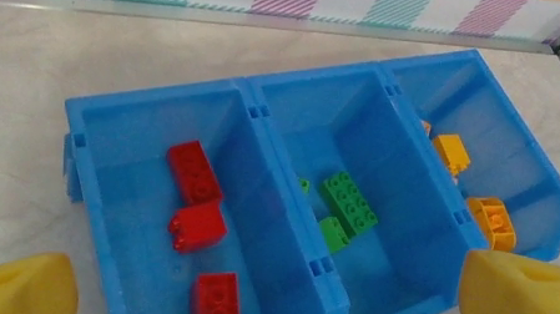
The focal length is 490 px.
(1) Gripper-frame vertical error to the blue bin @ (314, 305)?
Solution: down: 223 mm
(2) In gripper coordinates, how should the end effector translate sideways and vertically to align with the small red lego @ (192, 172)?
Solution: left: 66 mm / down: 200 mm
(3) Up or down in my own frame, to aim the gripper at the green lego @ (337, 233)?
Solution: down
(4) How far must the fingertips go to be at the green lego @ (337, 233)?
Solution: 402 mm
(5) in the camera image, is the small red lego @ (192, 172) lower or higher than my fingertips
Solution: higher
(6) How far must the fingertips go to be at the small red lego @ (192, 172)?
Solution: 381 mm
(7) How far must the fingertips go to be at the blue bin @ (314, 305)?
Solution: 291 mm
